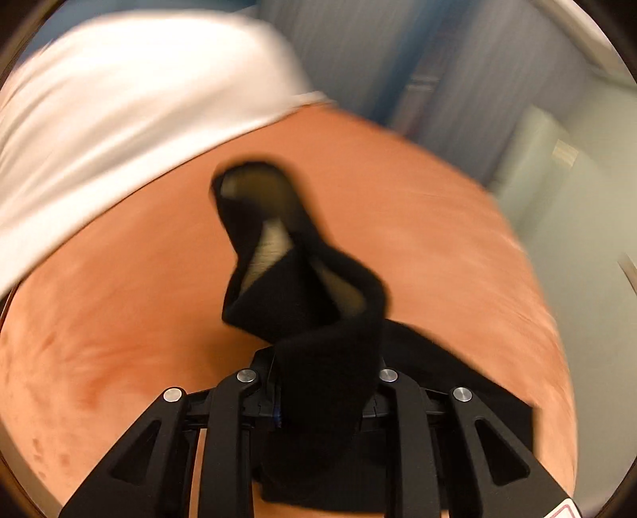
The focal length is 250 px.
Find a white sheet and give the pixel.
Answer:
[119,99]

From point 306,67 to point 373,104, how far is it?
0.654 m

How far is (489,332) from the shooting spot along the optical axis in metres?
0.386

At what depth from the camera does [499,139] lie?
4.383 feet

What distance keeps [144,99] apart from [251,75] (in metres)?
0.397

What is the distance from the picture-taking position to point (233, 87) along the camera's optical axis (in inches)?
21.18

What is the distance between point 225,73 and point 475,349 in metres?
0.882

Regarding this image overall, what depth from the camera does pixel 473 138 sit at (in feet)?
4.676

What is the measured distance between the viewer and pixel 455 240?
1.946 feet

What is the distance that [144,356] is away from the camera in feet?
0.651

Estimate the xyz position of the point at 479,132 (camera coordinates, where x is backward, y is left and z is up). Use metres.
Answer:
(-1.381, -1.215, 1.036)

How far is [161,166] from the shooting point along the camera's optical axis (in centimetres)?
41.2

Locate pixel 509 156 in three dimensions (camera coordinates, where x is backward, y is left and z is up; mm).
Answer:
(-1372, -1505, 882)

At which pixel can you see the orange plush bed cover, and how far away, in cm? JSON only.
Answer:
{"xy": [119, 318], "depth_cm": 21.2}

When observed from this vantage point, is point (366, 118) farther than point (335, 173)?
Yes

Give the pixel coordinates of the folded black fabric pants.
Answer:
[319, 327]

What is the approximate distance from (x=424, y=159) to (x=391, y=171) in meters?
0.531

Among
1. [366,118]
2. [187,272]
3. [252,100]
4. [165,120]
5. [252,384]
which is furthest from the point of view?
[366,118]

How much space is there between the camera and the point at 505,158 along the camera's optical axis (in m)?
1.397
